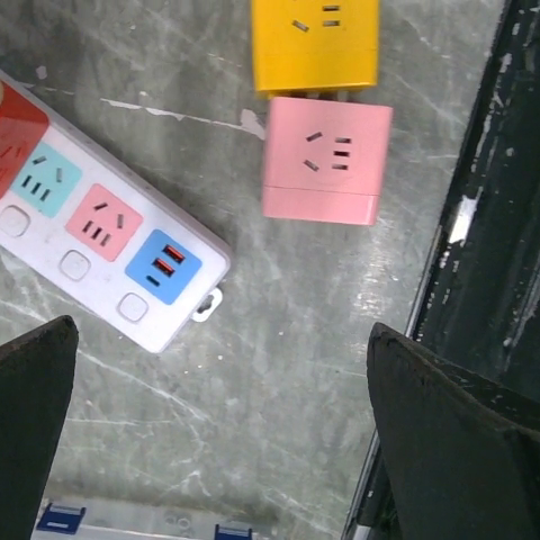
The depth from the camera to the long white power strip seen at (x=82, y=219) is 0.277 m.
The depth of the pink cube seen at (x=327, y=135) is 0.236 m.
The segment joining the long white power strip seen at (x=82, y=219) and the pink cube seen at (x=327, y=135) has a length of 0.144 m.
